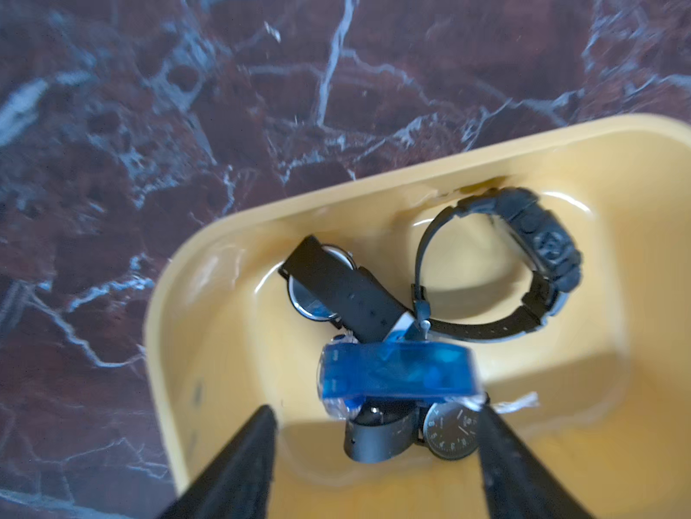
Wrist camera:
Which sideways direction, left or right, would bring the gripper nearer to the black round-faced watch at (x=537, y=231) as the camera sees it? right
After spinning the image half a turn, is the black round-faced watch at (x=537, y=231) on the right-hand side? no
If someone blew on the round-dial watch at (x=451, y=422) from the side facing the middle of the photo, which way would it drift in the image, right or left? right
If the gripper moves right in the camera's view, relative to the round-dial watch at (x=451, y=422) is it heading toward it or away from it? toward it
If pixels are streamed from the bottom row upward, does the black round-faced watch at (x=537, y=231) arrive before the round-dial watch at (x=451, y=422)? no
